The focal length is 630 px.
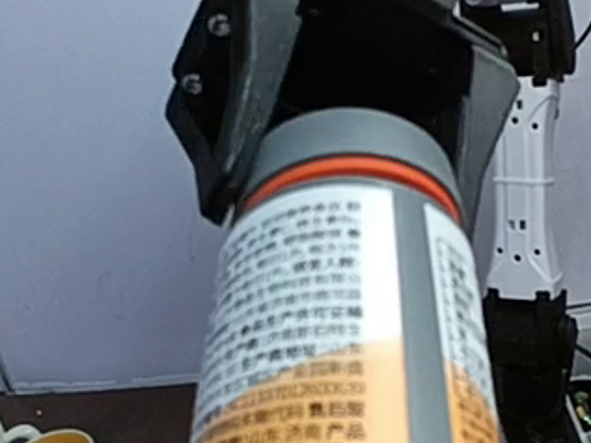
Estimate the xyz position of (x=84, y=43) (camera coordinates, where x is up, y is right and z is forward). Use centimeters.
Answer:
(22.9, -27.2, 75.7)

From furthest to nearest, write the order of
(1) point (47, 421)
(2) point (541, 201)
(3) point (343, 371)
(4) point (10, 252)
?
(4) point (10, 252)
(1) point (47, 421)
(2) point (541, 201)
(3) point (343, 371)

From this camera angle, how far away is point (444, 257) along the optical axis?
10.4 centimetres

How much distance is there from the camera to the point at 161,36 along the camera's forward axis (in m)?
0.74

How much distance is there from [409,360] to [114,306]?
32.86 inches

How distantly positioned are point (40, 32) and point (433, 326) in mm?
804

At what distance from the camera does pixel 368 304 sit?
0.09 metres

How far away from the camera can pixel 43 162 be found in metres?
0.81

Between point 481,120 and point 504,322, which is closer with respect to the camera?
point 481,120

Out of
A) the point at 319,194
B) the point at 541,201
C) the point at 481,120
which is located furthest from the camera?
the point at 541,201

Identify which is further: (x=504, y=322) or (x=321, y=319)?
(x=504, y=322)

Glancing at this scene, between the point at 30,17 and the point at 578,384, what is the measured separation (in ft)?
2.65

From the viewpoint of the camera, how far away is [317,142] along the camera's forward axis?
0.12m

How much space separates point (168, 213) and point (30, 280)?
0.26 metres

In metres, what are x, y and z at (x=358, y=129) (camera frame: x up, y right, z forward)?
(0.018, 0.012, 0.120)

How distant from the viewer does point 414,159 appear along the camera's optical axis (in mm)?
118

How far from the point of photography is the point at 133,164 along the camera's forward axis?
798 millimetres

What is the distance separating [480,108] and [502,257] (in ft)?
1.25

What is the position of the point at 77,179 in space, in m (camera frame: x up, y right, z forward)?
(0.058, -0.295, 0.816)

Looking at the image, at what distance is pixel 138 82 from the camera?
2.507 ft

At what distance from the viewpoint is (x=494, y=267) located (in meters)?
0.53

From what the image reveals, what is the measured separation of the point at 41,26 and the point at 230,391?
79.6 cm

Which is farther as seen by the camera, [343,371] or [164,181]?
[164,181]
